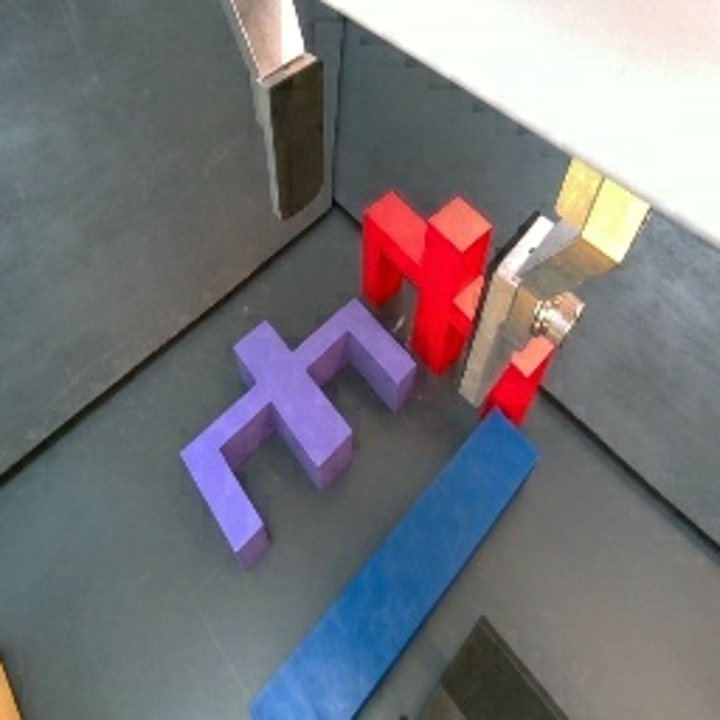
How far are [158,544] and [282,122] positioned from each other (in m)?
0.243

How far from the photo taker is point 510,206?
33.9 cm

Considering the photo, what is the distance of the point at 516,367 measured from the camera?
0.276 metres

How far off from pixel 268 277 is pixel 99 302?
13.7 centimetres

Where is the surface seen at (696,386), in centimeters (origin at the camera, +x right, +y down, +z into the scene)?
(22.7, 1.2, 28.7)

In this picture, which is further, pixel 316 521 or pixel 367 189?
pixel 367 189

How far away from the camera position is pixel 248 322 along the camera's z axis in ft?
1.243

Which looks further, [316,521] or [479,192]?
[479,192]

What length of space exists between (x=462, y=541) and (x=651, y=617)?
129 mm

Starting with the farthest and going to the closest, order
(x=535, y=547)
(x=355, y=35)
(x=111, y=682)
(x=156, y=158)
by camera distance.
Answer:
(x=355, y=35)
(x=156, y=158)
(x=535, y=547)
(x=111, y=682)

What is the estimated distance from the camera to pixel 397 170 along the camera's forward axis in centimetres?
39.7

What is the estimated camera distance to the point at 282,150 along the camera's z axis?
0.429 feet

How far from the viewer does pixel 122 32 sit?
0.332 m

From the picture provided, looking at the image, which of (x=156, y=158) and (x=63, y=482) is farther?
(x=156, y=158)

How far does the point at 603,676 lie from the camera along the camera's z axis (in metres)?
0.256

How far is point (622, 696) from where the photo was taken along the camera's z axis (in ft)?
0.824

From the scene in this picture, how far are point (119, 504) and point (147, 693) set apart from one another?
0.097 metres

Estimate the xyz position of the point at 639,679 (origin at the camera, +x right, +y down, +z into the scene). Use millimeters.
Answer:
(169, 139, 255)

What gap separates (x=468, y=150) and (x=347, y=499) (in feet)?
0.730

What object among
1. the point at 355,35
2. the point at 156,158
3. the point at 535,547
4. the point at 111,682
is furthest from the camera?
the point at 355,35

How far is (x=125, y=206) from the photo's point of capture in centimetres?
33.8

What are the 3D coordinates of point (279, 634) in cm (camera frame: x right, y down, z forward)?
(-4.4, 12.4, 26.6)
